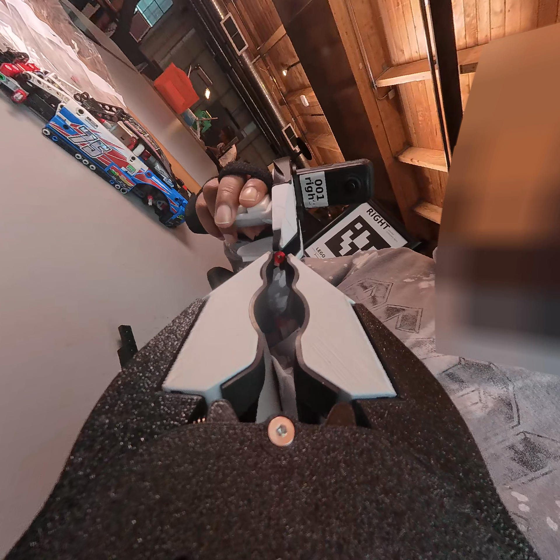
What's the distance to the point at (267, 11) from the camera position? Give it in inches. The point at (267, 11) sits about 168.3 inches away.
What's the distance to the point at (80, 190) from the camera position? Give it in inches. The point at (80, 190) sits about 10.1 inches away.
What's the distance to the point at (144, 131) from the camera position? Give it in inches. The point at (144, 131) sits about 13.9 inches away.
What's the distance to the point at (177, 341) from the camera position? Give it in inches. The point at (177, 341) sits about 3.1 inches away.
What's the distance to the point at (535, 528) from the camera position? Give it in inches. The point at (535, 528) sits about 6.6 inches away.
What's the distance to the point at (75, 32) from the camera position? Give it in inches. The point at (75, 32) sits about 17.7 inches away.
